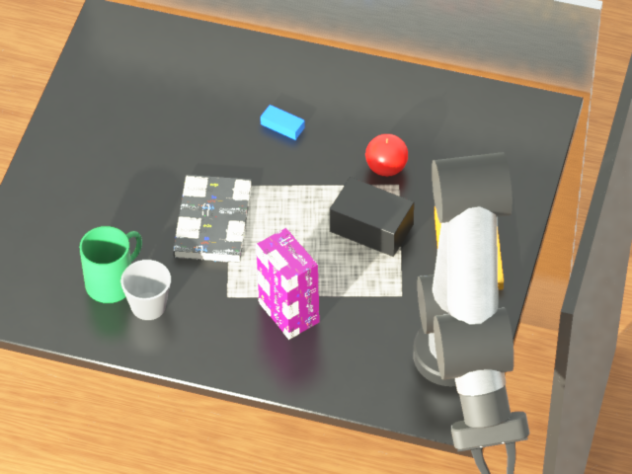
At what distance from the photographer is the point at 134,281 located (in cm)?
432.9

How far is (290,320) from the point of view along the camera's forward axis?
4.255m

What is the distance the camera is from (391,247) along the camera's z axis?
4.380m

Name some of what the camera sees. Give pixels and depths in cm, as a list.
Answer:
- book (212, 218): 443.4 cm
- cup (146, 288): 435.2 cm

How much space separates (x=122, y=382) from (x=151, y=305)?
958mm

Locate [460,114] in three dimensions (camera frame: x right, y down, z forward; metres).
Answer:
(0.272, -0.231, 4.604)

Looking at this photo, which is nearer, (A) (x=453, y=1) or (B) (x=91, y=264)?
(B) (x=91, y=264)

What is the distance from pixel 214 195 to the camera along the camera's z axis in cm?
446.7

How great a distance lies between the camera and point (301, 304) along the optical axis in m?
4.240

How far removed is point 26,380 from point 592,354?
4.428ft

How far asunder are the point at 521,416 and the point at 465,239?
0.290 metres

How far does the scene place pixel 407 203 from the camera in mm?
4387

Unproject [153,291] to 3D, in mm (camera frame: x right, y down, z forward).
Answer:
(-289, 98, 4356)

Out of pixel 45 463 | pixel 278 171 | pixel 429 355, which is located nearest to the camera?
pixel 429 355

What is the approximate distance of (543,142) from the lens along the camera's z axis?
14.958ft

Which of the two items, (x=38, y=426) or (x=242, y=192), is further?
(x=38, y=426)

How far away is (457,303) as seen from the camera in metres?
3.715

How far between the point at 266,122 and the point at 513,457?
41.64 inches
